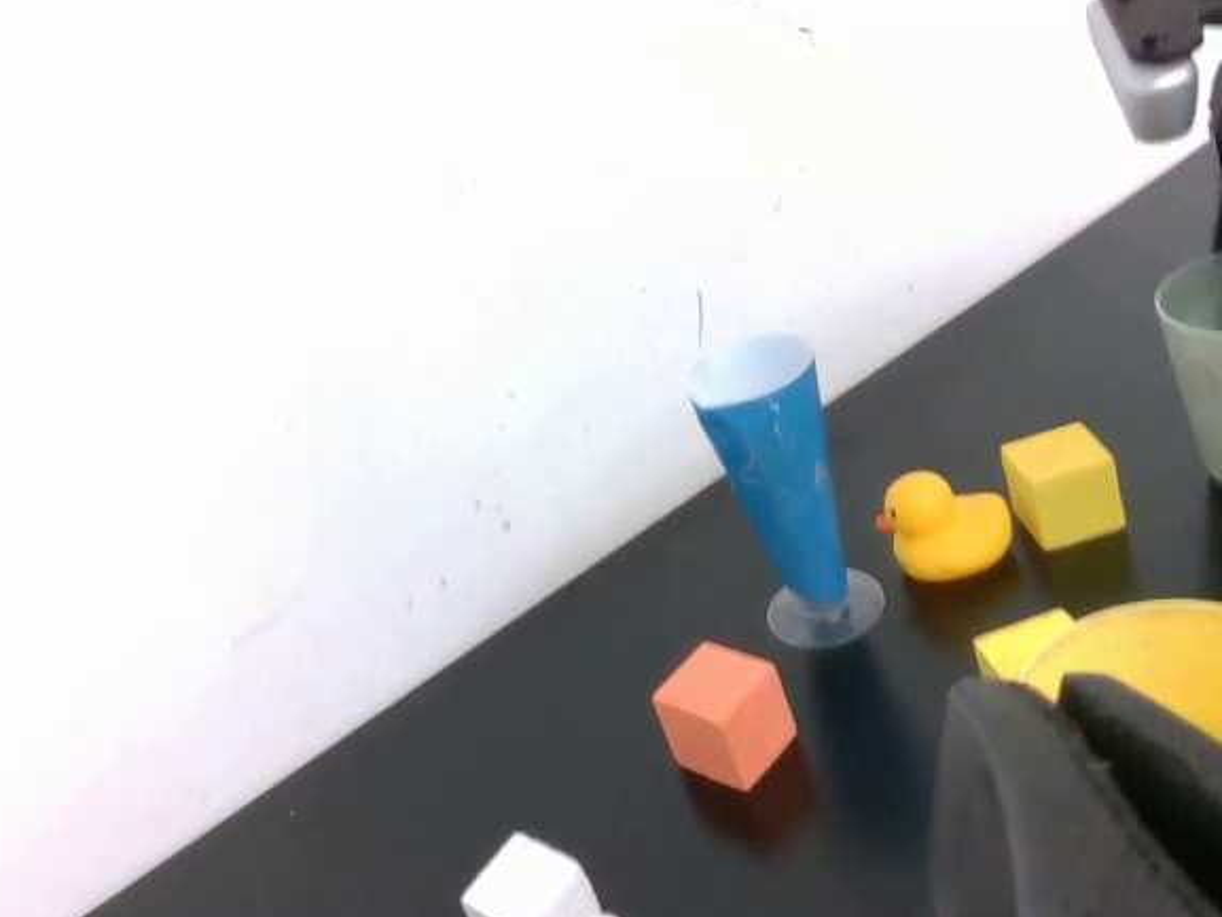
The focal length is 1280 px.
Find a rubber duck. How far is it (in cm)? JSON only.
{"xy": [951, 536], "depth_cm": 57.3}
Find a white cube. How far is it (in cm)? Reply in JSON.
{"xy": [532, 896], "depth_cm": 46.6}
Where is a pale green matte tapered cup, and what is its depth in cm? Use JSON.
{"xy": [1191, 293], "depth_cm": 60.0}
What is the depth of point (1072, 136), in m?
0.852
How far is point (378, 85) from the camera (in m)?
0.588
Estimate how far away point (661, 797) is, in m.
0.525
